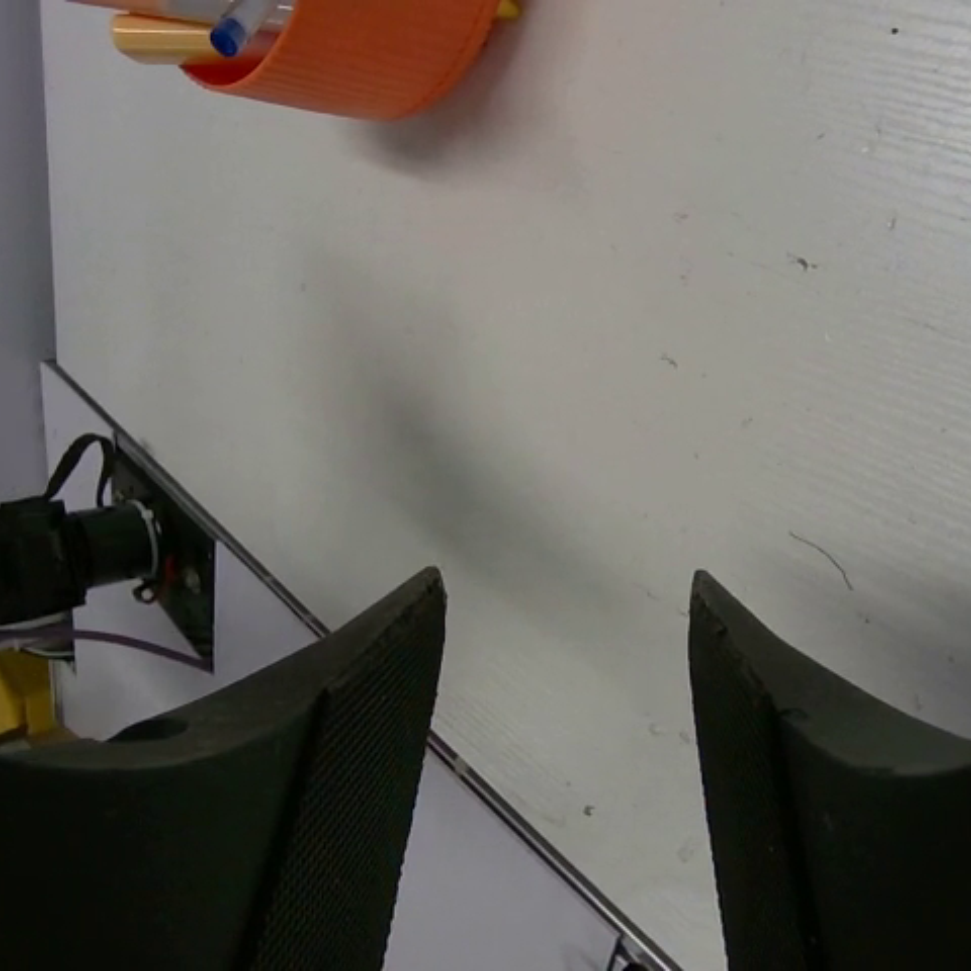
Centering the tool tip on the round orange plastic organiser near column 359, row 59 calls for a sideways translation of 8.3 centimetres left.
The round orange plastic organiser near column 359, row 59 lies at roughly 28.5 centimetres from the camera.
